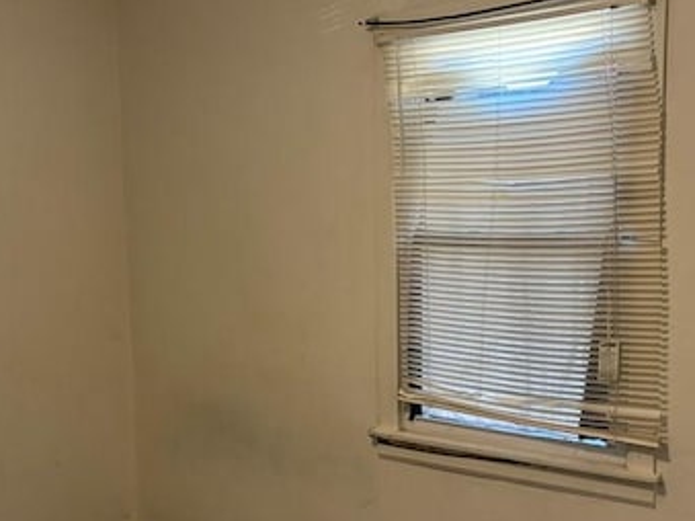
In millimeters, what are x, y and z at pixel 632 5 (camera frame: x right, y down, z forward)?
(786, -705, 2799)

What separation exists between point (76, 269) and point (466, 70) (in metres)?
1.82

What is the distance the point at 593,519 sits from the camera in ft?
9.78

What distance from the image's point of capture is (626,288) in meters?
2.86

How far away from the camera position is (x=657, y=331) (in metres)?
2.82

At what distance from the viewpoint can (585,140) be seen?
289 centimetres

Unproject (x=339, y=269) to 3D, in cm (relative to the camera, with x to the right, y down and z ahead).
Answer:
(-3, 3, 348)

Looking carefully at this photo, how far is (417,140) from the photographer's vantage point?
3214 mm

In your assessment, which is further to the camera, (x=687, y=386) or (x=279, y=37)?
(x=279, y=37)

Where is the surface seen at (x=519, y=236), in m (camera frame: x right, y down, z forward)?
(0.52, -0.07, 3.03)

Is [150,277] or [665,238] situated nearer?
[665,238]

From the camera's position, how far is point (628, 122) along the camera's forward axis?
282cm

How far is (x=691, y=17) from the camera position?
2.73m

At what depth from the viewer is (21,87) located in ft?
12.2

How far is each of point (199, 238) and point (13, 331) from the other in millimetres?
815

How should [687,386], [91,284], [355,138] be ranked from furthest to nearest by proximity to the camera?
[91,284] → [355,138] → [687,386]

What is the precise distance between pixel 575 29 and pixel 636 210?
552 millimetres

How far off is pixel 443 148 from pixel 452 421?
2.96 feet

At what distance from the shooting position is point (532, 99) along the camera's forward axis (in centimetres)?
297

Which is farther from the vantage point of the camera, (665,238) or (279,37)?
(279,37)

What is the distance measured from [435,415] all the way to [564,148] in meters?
0.99

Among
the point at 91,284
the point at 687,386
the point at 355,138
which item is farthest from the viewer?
the point at 91,284

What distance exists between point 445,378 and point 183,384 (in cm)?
128
